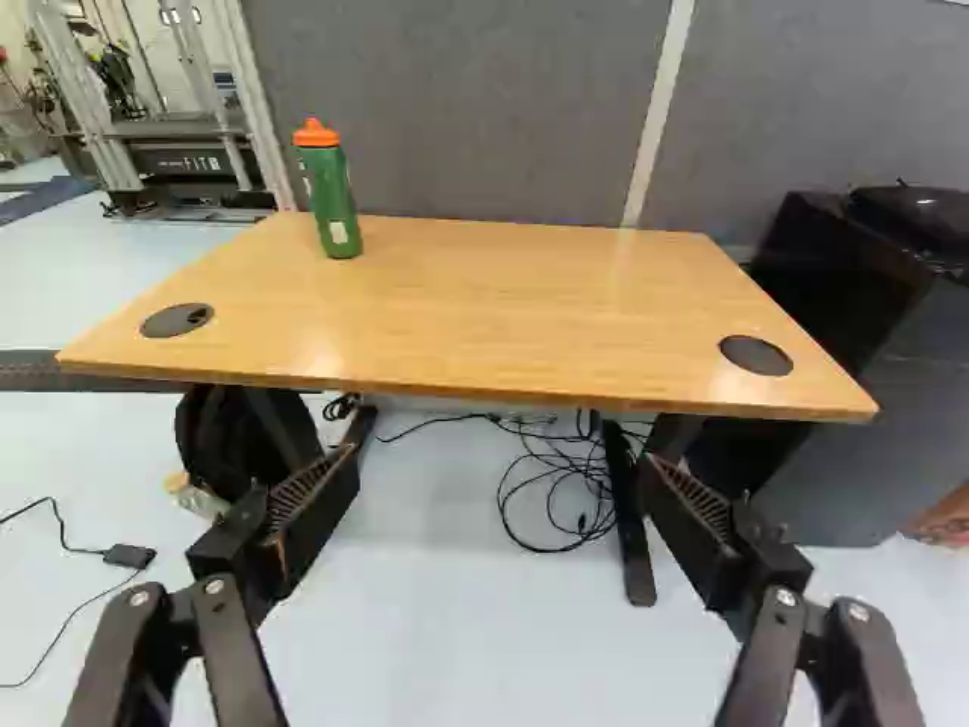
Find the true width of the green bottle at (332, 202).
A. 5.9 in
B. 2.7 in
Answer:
B
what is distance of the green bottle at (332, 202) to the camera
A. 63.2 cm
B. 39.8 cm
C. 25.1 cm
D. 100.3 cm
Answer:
A
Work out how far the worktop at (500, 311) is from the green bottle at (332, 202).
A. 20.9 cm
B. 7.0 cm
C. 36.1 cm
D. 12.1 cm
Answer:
C
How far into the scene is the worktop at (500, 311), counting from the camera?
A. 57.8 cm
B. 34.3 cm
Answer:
A
